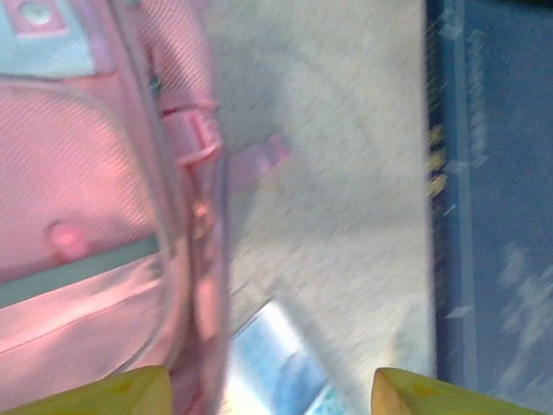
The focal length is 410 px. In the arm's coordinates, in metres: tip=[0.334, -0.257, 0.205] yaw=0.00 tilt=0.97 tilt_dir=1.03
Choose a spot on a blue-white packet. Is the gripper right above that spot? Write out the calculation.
Blue-white packet: at (296, 392)
Where the gripper would land: (77, 375)
Offset right in the image ≈ 0.165 m
Offset up in the image ≈ -0.011 m
Image right, in the arm's axes = (cos(yaw), sin(yaw)) = (cos(0.00), sin(0.00)) = (1.000, 0.000)
Image up, in the arm's axes = (-sin(yaw), cos(yaw)) = (0.000, 1.000)
Move = offset right * image right + offset up * image up = 0.165 * (1.000, 0.000) + (-0.011) * (0.000, 1.000) = (0.165, -0.011) m
Target = tip + move = (0.334, -0.257) + (0.165, -0.011) = (0.499, -0.268) m
Length of the move = sqrt(0.165^2 + (-0.011)^2) = 0.165 m
Lined up (within 0.02 m)? 0.165 >= 0.02, so no
